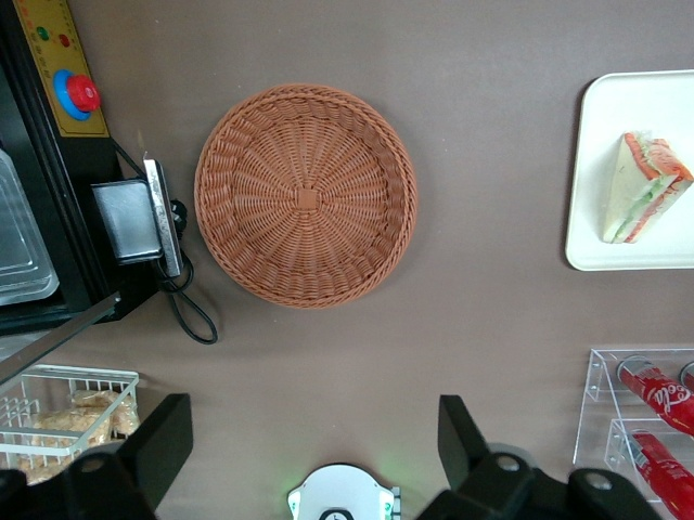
> What is the true 3D distance from the surface at x=676, y=87 to the surface at x=613, y=248 (cm)?
around 22.0 cm
> Please tell me the depth of the surface at x=521, y=102 as seen from the camera. Measure in cm.
around 55.5 cm
> Quick one: depth of the surface at x=671, y=61 (cm)?
around 53.5 cm
> From where this photo was taken, how far away is the surface at x=321, y=152 (cm)?
around 56.6 cm
> How far back from the lens is the surface at x=613, y=248 (cm)?
around 60.6 cm
> Quick one: depth of the surface at x=676, y=87 (cm)?
around 54.3 cm
> In three-dimensional space, how far apart are the surface at x=521, y=102 and the surface at x=321, y=152 (cm)?
around 27.3 cm
